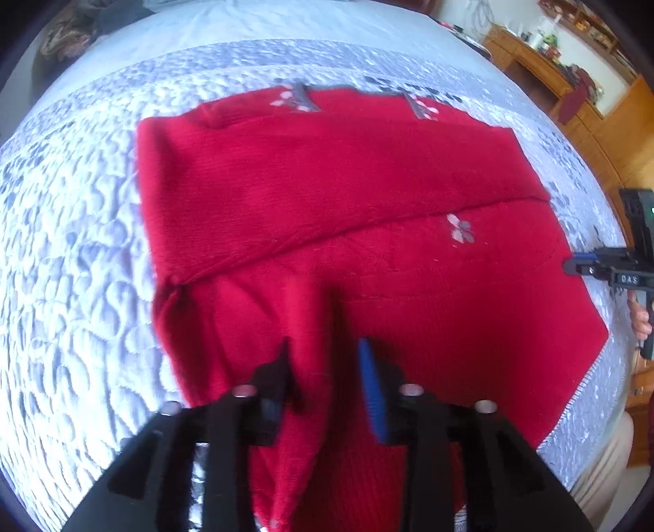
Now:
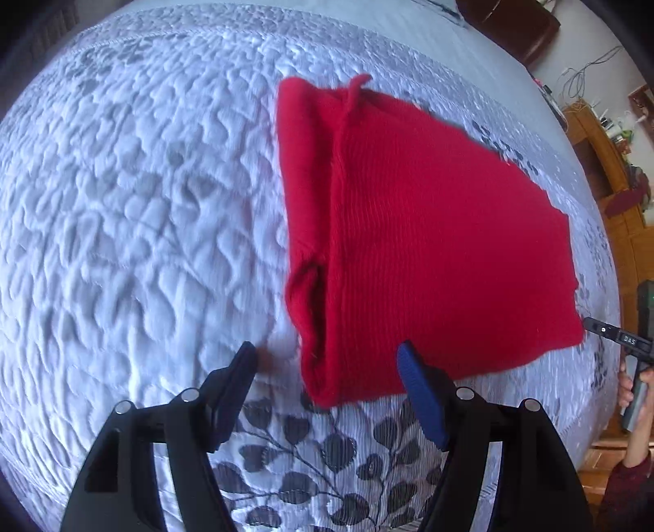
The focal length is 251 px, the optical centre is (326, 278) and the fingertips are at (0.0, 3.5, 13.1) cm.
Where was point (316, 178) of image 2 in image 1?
[168, 202]
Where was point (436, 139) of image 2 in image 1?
[316, 109]
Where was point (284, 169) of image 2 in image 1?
[142, 207]
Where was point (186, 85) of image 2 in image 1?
[72, 169]
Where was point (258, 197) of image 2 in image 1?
[135, 243]
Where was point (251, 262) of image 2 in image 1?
[134, 303]
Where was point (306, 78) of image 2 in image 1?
[165, 114]
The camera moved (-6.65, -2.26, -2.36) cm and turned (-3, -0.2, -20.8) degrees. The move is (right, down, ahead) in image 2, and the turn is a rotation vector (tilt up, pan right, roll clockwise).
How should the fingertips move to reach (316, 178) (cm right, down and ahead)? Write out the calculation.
In image 1: (168, 202)
Lens distortion: too large to triangulate
Estimated depth ≈ 14.4 cm
Right of the camera ≈ -0.6 cm
Down from the camera ≈ -6.1 cm
Offset = (right, down, depth) - fingertips = (-0.6, -6.1, 14.4) - (0.0, 3.5, 13.1) = (-0.6, -9.6, 1.3) cm
If I closed now, would that point be between the fingertips? no
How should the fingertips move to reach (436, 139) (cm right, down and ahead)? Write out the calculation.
In image 1: (316, 109)
Lens distortion: too large to triangulate
Estimated depth ≈ 20.9 cm
Right of the camera ≈ 11.2 cm
Down from the camera ≈ -14.0 cm
Offset = (right, down, depth) - fingertips = (11.2, -14.0, 20.9) - (0.0, 3.5, 13.1) = (11.2, -17.5, 7.8) cm
If I closed now, would that point be between the fingertips? no
